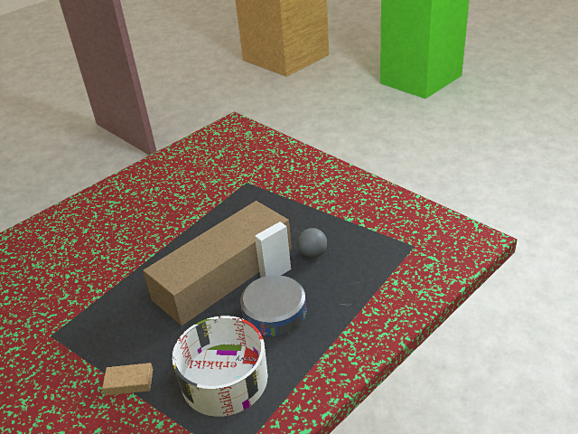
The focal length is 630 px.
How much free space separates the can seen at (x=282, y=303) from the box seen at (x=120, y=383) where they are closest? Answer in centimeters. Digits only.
12.9
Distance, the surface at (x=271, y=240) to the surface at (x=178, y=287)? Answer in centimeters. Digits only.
13.9
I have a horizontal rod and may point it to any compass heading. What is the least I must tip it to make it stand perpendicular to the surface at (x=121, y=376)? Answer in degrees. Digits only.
90
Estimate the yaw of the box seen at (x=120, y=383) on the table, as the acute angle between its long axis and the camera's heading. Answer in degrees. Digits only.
90
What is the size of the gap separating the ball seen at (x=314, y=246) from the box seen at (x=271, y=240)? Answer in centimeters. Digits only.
2.4
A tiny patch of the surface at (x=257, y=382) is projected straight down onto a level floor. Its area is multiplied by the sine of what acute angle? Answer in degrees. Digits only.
1
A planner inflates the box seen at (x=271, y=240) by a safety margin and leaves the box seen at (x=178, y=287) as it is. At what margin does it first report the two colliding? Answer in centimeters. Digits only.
1.2
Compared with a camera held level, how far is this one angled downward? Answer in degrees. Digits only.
38
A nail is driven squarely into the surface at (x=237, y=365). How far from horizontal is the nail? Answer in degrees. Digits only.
90
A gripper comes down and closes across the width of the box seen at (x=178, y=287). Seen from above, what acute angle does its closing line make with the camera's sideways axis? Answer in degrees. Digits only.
49
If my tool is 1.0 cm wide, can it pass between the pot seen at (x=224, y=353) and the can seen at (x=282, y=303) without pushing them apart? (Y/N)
Y
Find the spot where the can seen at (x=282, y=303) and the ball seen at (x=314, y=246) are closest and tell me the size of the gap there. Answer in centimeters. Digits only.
6.5
